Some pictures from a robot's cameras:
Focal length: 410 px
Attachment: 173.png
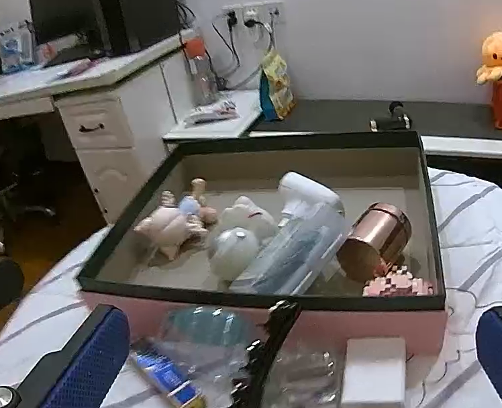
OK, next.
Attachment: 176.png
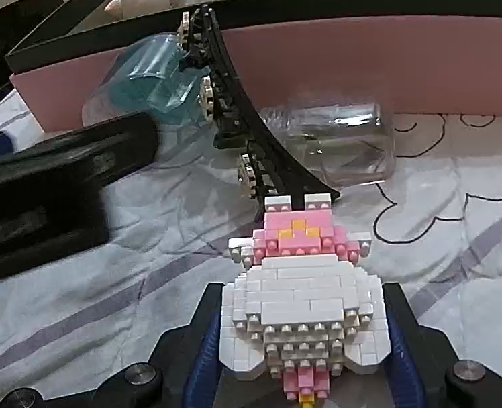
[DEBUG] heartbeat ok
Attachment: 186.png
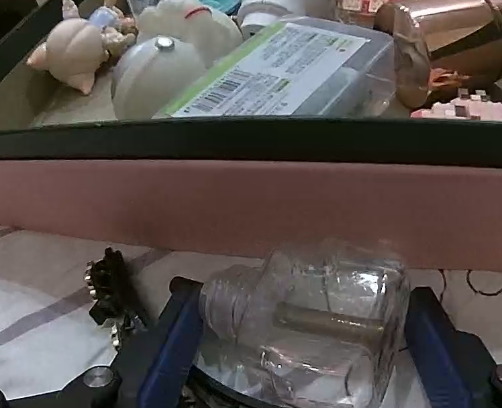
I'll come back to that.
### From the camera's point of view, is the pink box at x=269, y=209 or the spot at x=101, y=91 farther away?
the spot at x=101, y=91

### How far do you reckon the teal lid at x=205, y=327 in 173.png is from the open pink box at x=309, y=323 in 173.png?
69 mm

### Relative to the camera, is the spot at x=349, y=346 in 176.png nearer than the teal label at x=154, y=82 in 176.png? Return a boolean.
true

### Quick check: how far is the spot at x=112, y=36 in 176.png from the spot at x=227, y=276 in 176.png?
125 mm

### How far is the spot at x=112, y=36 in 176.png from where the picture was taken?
178 mm

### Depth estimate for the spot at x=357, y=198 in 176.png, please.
145 mm

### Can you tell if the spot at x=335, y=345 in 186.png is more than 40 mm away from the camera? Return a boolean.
true

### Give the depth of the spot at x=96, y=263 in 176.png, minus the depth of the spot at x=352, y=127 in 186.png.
69 mm

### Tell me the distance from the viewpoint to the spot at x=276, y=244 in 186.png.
129 mm

